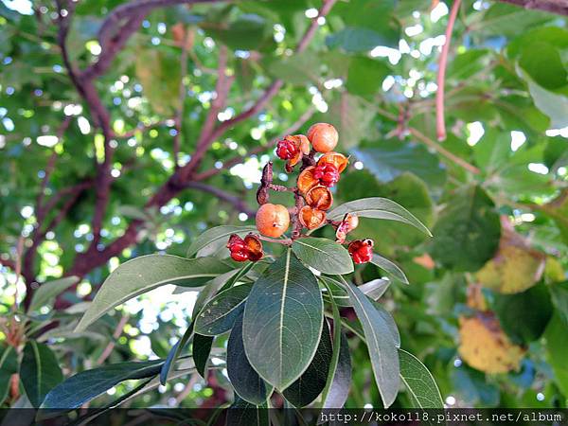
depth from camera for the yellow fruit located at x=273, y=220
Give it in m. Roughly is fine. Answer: 0.28 m
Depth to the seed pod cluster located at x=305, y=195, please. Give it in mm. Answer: 285 mm
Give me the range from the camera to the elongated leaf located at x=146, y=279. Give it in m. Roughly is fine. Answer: 0.28 m
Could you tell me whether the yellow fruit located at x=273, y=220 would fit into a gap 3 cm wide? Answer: yes
